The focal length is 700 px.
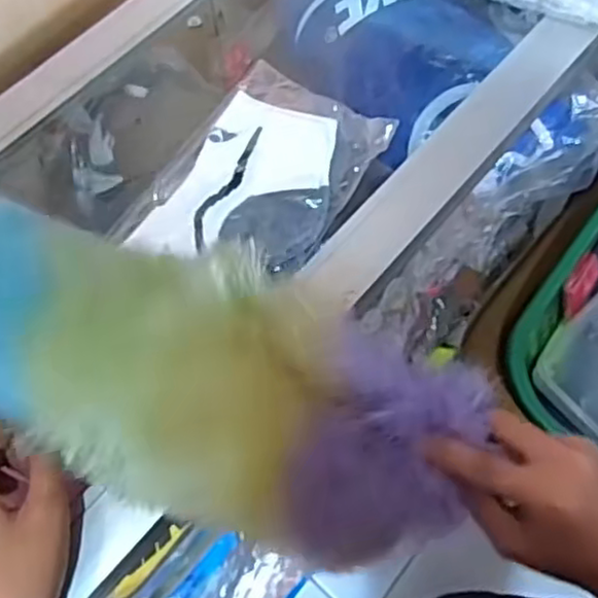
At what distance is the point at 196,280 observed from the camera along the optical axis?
0.35m

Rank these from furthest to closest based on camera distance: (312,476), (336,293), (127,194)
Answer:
(127,194) → (336,293) → (312,476)

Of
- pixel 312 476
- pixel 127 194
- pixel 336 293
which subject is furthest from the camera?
pixel 127 194

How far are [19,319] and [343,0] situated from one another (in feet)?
1.32

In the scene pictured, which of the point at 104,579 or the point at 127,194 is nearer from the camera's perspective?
the point at 104,579

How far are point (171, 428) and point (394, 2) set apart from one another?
418 millimetres

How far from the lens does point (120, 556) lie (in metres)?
0.39

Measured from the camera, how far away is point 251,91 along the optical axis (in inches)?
19.42

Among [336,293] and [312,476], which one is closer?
[312,476]

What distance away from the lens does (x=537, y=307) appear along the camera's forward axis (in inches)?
29.12

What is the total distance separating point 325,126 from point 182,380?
0.22 metres

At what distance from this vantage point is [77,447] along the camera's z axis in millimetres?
373

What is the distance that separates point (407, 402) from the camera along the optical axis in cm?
38.5

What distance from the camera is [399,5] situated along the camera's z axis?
585 millimetres

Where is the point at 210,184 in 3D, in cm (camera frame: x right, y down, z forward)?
(-5.9, -7.7, 46.3)

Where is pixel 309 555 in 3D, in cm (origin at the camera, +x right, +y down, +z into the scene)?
(0.5, 12.8, 38.1)

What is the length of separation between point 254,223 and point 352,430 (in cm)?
15.0

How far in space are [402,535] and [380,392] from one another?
7.3 centimetres

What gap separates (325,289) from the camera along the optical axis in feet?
1.39

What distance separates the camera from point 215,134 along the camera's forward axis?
0.48 m

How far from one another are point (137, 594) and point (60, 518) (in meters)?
0.32

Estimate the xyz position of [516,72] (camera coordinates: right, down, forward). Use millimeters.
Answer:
(163, -170, 513)
